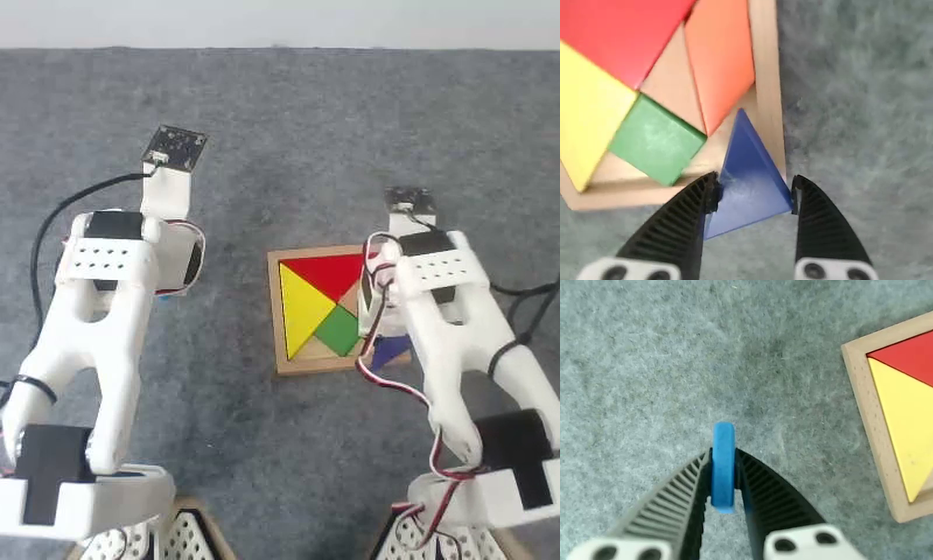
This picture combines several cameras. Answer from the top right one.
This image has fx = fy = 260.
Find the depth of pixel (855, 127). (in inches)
about 5 in

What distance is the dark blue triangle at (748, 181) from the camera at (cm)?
about 12 cm

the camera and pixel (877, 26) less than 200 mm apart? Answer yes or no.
yes

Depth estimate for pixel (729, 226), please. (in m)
about 0.13 m

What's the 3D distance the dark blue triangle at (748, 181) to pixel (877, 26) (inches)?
about 3 in

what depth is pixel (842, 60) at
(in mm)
about 121 mm

